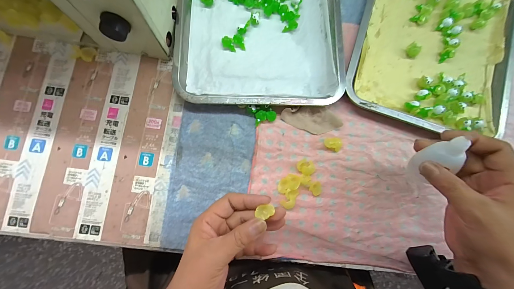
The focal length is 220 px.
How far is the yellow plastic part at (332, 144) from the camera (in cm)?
33.8
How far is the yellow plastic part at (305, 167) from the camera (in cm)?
33.0
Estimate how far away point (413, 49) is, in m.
0.355
